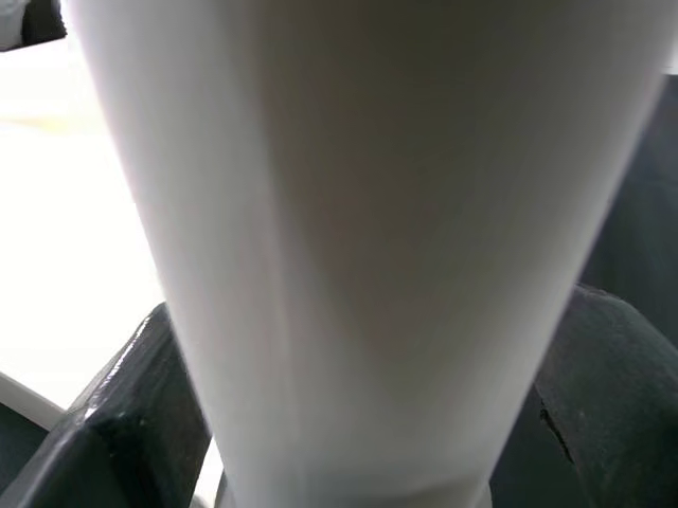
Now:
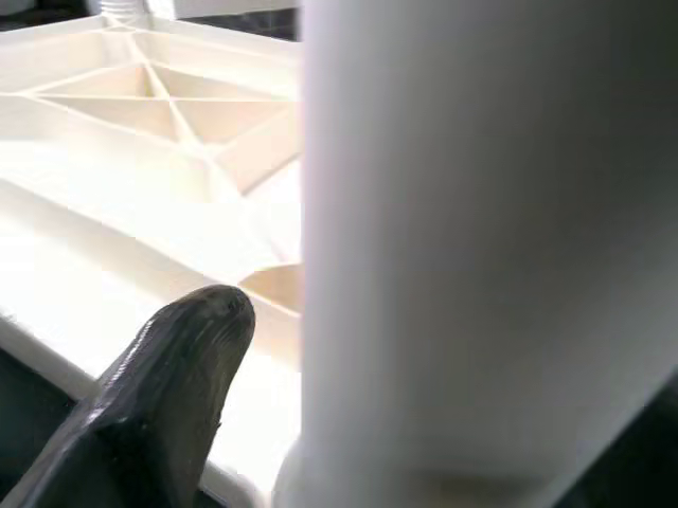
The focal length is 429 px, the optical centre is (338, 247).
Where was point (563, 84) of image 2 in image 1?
out of view
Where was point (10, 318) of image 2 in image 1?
out of view
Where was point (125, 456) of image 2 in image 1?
on the gripper
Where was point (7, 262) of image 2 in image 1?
out of view
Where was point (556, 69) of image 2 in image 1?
out of view
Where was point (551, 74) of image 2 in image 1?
out of view
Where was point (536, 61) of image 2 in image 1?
out of view
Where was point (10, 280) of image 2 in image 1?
out of view
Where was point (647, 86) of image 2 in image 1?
out of view
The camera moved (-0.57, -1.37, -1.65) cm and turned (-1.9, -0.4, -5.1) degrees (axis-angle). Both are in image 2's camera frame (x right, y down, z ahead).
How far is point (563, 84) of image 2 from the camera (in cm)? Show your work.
Same point in image 1: out of view, so can't triangulate
Depth by eye: about 5.7 cm
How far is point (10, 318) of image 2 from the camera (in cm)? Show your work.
Same point in image 1: out of view, so can't triangulate
Depth by eye: about 15.2 cm
